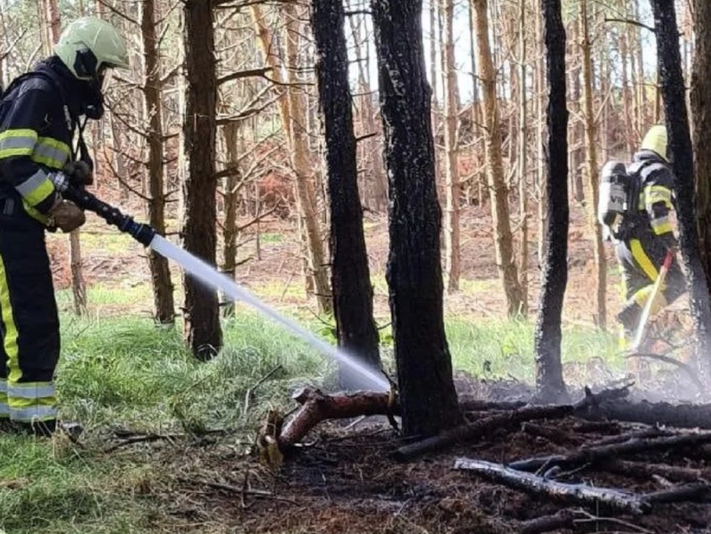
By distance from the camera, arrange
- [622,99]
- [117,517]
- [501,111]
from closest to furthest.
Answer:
[117,517]
[501,111]
[622,99]

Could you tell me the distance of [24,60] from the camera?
98.0 feet

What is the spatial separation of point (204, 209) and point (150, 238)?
1.90 metres

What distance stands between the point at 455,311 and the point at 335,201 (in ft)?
35.8

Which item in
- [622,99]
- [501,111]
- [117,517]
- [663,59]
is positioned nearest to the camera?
[117,517]

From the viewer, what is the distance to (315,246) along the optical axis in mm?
12044

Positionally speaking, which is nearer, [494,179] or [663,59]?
[663,59]

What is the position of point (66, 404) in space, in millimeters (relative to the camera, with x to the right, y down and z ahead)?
(-1916, 910, 5976)

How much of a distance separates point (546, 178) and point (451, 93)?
13.4m

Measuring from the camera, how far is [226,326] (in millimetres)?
9072

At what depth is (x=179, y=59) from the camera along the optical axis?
10.2m

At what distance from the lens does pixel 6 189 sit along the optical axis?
5401mm

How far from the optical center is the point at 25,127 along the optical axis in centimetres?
526

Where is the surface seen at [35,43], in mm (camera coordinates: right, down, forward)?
(-11461, -8017, 32400)

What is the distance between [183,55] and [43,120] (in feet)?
7.34

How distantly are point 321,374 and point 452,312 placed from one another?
32.1ft

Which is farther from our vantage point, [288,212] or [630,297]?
[288,212]

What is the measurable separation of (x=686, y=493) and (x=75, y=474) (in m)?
2.93

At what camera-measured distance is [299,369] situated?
685 cm

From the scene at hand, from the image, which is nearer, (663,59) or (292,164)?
(663,59)

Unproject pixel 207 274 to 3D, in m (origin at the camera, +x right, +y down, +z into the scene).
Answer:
(-1.00, 0.05, 6.08)

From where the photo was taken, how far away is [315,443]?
5236 millimetres

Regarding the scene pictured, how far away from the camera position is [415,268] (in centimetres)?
502
